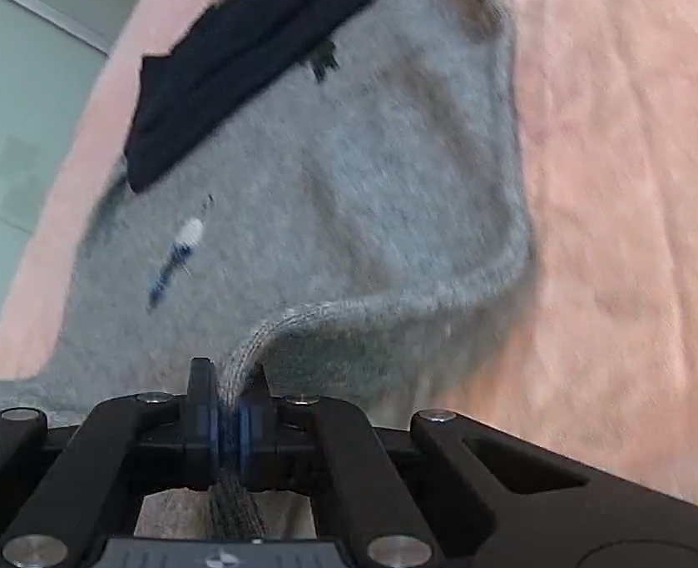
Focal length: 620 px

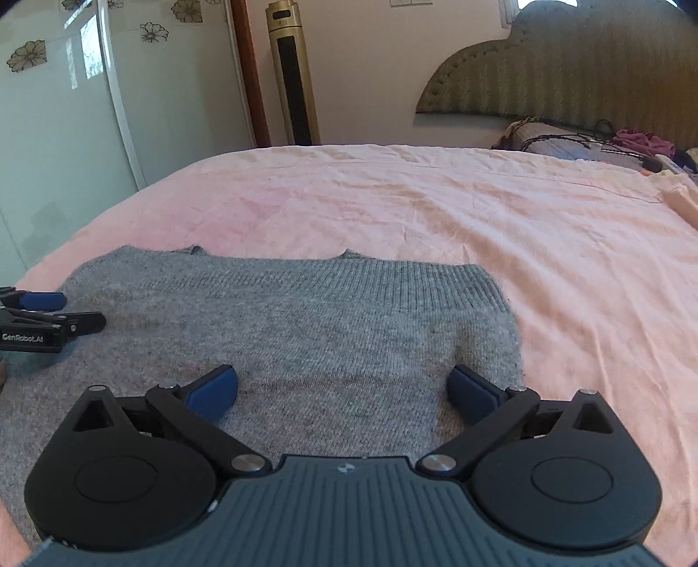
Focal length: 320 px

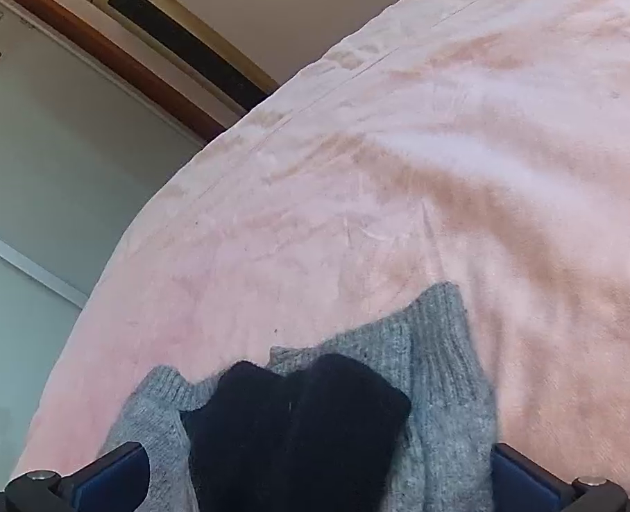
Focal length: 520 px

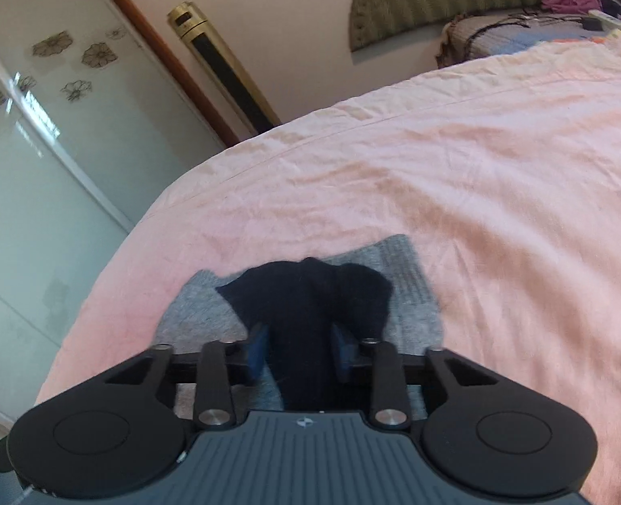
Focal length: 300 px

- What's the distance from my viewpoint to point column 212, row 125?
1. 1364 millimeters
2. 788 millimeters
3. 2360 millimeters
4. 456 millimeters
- 1.
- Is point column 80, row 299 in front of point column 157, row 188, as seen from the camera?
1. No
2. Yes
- 2.
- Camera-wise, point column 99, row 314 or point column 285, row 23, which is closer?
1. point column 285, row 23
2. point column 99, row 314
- 2.
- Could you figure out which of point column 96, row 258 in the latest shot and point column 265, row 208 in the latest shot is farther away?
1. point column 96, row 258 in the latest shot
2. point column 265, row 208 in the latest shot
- 1.
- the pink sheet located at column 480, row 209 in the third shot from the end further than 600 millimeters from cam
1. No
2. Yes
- 1.
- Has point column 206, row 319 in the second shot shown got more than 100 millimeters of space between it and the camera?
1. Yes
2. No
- 1.
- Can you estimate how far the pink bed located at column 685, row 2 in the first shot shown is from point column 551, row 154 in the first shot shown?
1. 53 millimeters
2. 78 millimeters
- 2.
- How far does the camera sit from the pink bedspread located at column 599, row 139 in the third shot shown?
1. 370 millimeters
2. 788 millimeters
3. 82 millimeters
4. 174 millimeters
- 4.
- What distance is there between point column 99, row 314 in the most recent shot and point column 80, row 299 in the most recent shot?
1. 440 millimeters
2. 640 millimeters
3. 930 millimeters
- 1.
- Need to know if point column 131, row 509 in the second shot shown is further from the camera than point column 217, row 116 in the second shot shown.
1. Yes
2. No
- 2.
